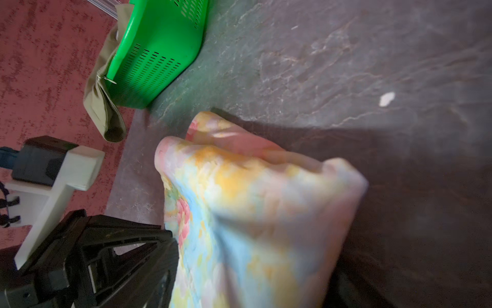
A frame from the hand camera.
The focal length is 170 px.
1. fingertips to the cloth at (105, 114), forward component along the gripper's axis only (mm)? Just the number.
257
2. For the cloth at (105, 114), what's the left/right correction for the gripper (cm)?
left: 25.4
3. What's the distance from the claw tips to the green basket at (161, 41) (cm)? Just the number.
26.9
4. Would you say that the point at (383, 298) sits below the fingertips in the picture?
yes
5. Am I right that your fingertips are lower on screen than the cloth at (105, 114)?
yes
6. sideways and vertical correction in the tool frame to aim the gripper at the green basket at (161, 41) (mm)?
left: 111 / up: 105
